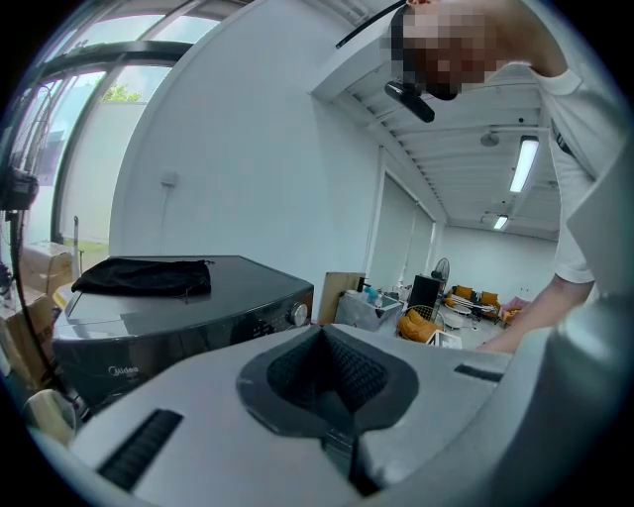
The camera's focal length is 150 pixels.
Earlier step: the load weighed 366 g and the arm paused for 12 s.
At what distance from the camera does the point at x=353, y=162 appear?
151 cm.
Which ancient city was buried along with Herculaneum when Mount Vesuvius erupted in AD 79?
Pompeii
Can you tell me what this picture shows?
It is a wide-angle view of a white-walled room with a dark Midea appliance, a person in a white shirt leaning in from the right, and assorted furniture and clutter in the background.
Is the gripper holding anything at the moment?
No, the gripper does not appear to be holding anything.
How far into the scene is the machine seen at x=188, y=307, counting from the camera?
21 cm.
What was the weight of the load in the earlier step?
The load weighed 366 g.
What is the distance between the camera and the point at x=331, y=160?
133 cm.
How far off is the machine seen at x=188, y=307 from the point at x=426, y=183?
384 cm.
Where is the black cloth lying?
On top of the Midea appliance
